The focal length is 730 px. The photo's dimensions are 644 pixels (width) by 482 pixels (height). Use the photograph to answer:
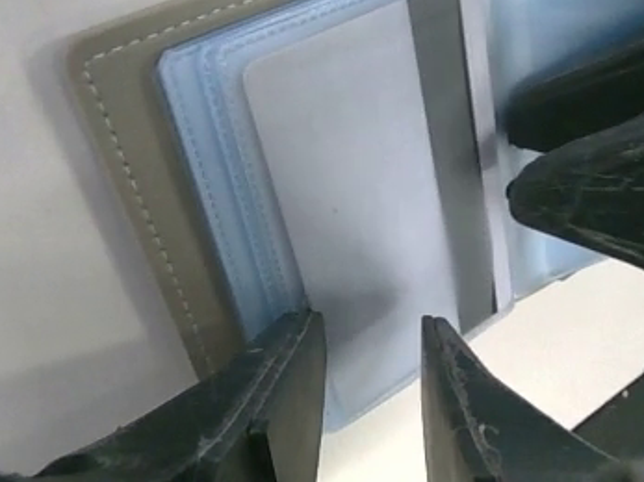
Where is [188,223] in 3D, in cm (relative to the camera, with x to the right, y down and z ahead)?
(-2.4, -0.3, 13.7)

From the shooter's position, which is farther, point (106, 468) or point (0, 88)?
point (0, 88)

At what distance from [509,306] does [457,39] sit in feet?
0.244

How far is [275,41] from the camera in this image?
0.127 meters

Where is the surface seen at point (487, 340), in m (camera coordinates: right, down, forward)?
(0.047, 0.028, 0.204)

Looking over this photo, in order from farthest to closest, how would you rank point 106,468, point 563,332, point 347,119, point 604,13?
1. point 563,332
2. point 604,13
3. point 347,119
4. point 106,468

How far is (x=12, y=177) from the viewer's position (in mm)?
120

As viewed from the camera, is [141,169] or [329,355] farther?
[329,355]

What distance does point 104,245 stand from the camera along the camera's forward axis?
0.133 meters

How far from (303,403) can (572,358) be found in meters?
0.141

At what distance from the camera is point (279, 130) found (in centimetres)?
13.3

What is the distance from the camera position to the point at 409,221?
0.156 m

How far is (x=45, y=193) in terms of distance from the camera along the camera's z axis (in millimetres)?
124

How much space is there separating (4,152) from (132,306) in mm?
37

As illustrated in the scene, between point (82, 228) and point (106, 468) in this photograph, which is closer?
point (106, 468)

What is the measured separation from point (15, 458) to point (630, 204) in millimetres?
124

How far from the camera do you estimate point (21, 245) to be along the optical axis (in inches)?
4.92

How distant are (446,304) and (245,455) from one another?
9.8 cm

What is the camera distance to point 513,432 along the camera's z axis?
82 mm

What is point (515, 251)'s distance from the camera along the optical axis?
18.0 cm

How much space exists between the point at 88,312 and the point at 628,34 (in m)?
0.133

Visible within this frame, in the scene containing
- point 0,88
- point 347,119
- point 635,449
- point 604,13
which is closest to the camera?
point 0,88

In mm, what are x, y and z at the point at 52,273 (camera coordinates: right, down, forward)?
(-46, 6, 129)
